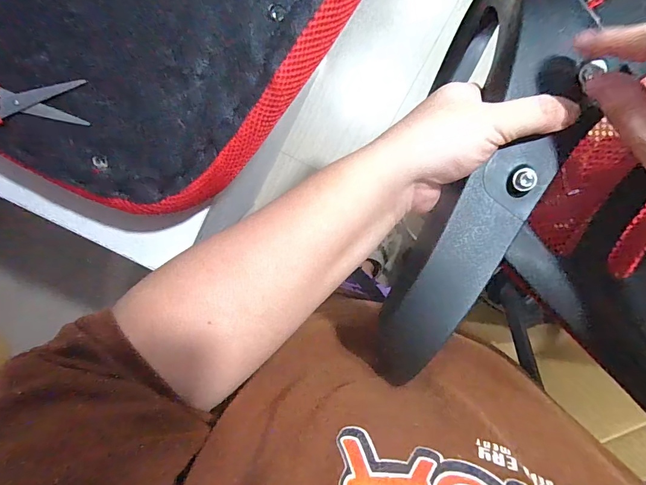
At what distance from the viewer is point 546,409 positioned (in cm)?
25.9

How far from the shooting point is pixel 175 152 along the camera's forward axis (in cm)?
30.9

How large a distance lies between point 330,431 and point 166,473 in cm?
7.4

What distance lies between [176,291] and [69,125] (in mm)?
210

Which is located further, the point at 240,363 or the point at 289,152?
the point at 289,152

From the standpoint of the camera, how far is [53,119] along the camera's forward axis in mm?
292

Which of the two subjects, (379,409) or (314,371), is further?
(314,371)

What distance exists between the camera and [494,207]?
0.234 metres

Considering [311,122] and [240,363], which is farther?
[311,122]

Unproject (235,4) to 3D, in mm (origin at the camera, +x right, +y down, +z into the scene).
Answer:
(-71, -191, 294)

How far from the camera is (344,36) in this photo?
1.057 meters

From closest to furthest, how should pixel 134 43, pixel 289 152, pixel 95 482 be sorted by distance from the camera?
pixel 95 482, pixel 134 43, pixel 289 152

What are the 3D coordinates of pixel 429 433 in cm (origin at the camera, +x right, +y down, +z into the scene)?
(5.1, 9.3, 18.8)

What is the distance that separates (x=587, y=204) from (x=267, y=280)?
217 mm

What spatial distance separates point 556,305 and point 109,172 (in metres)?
0.356

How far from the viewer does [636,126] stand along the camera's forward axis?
19.9 centimetres

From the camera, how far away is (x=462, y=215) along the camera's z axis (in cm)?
23.5

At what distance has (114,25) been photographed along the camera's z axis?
0.947ft

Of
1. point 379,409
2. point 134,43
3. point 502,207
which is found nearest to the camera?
point 379,409

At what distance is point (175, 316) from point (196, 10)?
0.819 ft

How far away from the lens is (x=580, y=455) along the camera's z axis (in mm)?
221

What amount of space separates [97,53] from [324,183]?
0.236 meters

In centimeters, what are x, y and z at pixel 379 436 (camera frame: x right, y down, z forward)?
(2.6, 9.0, 17.6)
